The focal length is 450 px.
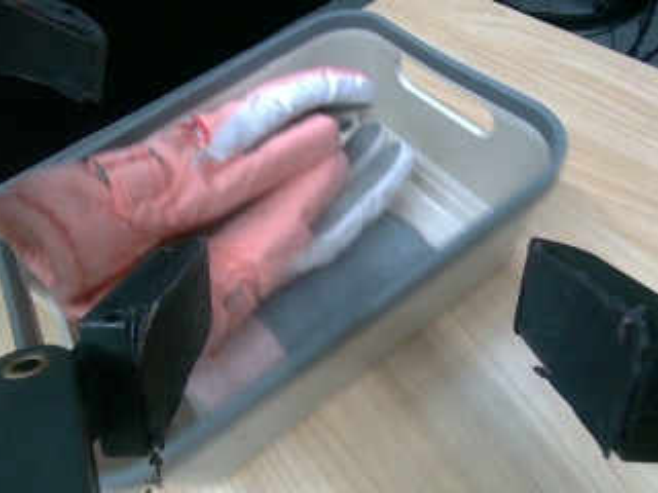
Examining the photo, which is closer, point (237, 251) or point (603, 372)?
point (603, 372)

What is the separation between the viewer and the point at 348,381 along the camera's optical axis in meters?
0.246

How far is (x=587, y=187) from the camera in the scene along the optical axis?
294mm

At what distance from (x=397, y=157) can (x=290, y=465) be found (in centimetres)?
18.4

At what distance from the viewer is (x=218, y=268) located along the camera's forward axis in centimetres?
21.3

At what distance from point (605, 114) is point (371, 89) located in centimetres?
19.2

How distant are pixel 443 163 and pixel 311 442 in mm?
199

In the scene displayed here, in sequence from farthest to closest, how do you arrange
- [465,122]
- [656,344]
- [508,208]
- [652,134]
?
[652,134], [465,122], [508,208], [656,344]

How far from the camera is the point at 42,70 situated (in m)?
0.128

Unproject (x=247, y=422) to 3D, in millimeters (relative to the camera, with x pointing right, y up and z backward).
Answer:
(-35, -76, -191)

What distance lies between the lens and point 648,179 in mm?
289

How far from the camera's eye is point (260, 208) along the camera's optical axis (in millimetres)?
224

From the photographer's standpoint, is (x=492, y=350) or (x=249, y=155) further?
(x=492, y=350)

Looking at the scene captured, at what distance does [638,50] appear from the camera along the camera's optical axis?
1202 millimetres

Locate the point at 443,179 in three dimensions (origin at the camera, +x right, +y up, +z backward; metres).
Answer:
(0.079, 0.046, -0.312)

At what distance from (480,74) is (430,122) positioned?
6.2 cm

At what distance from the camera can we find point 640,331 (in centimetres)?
6.7

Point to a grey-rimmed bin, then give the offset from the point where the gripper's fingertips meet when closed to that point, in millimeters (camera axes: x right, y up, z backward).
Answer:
(502, 97), offset (83, 83, -119)
